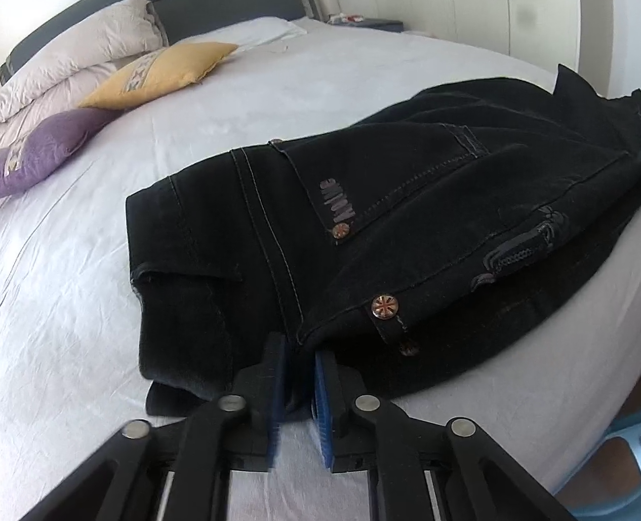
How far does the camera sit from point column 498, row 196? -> Around 17.0 cm.
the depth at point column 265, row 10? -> 157.1 cm.
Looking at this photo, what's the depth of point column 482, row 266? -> Roughly 14.1 cm from the viewpoint.
